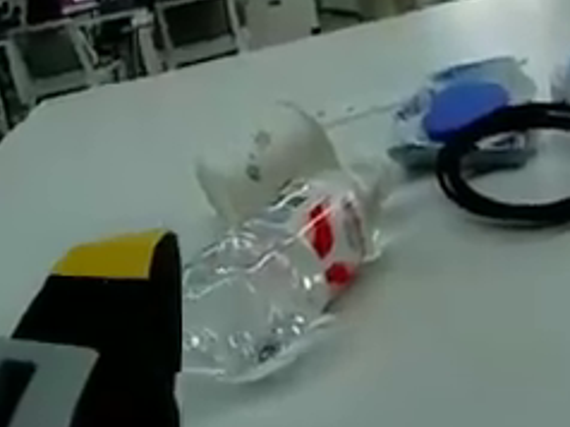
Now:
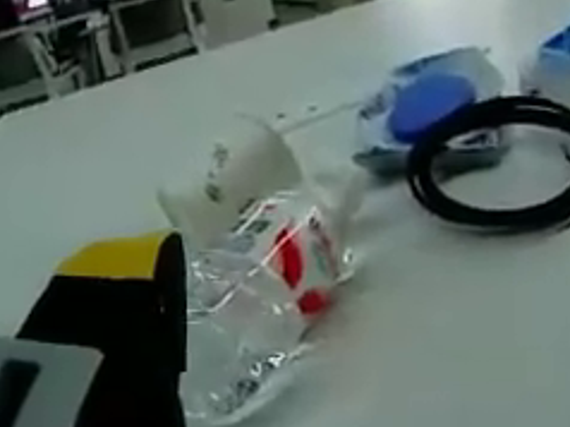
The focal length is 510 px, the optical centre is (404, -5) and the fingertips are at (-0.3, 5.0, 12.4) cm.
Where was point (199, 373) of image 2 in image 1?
[229, 328]
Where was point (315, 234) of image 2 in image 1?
[347, 213]
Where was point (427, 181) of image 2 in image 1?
[456, 177]
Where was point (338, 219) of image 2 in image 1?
[369, 204]
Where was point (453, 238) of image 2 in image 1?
[477, 229]
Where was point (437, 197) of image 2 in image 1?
[464, 192]
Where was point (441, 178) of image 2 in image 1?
[470, 175]
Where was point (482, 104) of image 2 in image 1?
[514, 108]
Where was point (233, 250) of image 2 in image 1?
[271, 220]
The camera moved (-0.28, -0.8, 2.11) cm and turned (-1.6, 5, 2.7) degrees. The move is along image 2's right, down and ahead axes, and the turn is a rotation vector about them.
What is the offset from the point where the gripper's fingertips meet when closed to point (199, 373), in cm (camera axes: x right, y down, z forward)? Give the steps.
Match in image 1: (229, 328)
Lens distortion: too large to triangulate
Estimated depth ≈ 14.9 cm
Right of the camera ≈ -8.2 cm
Down from the camera ≈ 15.0 cm
Offset = (right, down, depth) − fingertips = (-8.2, 15.0, 14.9) − (-0.3, 5.0, 12.4) = (-7.9, 10.0, 2.5) cm
Between the fingers? no
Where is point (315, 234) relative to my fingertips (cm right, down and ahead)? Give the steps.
Match in image 1: (347, 213)
Lens distortion: too large to triangulate
Estimated depth ≈ 22.9 cm
Right of the camera ≈ -4.4 cm
Down from the camera ≈ 11.8 cm
Offset = (right, down, depth) − fingertips = (-4.4, 11.8, 22.9) − (-0.3, 5.0, 12.4) = (-4.1, 6.8, 10.5) cm
Between the fingers? no
